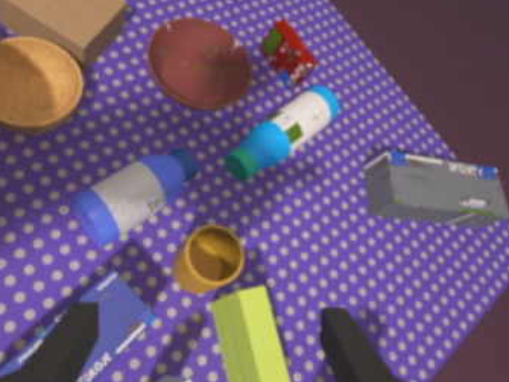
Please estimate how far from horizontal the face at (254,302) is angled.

~0 degrees.

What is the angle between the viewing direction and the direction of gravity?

~31 degrees.

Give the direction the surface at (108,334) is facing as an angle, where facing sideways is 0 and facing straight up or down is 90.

~90 degrees.

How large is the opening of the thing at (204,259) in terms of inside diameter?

~4 cm.

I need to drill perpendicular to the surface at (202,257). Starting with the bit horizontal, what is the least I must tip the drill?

~90 degrees.

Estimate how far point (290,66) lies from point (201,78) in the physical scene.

~10 cm.

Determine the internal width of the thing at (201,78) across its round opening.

~10 cm.

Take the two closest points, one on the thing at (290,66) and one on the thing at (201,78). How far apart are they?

~5 cm.

